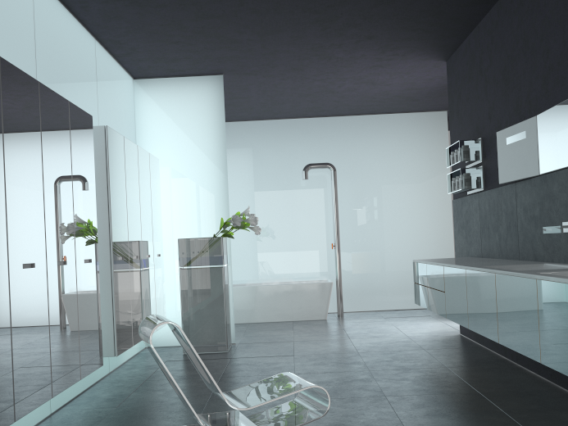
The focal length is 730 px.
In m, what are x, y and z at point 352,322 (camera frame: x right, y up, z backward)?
(1.15, -1.83, -12.14)

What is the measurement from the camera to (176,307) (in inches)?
397

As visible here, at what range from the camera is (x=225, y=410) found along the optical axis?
19.5 feet

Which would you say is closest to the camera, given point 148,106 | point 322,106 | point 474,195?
point 474,195

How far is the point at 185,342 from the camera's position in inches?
198

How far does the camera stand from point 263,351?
927 centimetres

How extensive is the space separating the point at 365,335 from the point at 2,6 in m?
6.73

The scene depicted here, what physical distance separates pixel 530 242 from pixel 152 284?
4411 millimetres

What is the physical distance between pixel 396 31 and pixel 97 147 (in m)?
3.81

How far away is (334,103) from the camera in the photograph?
1283cm

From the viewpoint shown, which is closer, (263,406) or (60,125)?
(60,125)

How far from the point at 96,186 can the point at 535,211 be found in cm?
412

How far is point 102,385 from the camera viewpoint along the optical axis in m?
7.36

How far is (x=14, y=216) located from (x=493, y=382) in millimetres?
4433

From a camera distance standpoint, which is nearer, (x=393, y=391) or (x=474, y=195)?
(x=393, y=391)

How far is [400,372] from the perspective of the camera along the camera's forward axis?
735 cm

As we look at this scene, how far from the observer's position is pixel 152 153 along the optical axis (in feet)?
33.4

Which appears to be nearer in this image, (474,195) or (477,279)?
(477,279)

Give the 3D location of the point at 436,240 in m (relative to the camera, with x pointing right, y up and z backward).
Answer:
(2.91, -0.53, -13.92)

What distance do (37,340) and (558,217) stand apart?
4251 mm

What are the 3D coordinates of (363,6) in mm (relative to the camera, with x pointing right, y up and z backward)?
(824, 2146, -7622)

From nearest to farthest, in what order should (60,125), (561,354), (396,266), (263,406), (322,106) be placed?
(561,354) → (60,125) → (263,406) → (322,106) → (396,266)

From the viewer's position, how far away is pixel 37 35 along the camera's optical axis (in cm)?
630
